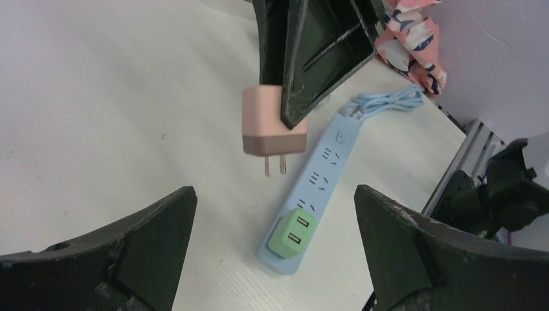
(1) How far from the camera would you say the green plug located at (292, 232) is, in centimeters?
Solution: 25.5
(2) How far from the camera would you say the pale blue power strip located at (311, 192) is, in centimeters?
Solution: 33.2
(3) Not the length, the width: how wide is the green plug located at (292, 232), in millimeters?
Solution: 34
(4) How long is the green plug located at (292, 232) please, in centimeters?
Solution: 4.9
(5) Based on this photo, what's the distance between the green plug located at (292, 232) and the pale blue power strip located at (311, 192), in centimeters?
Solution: 8.6
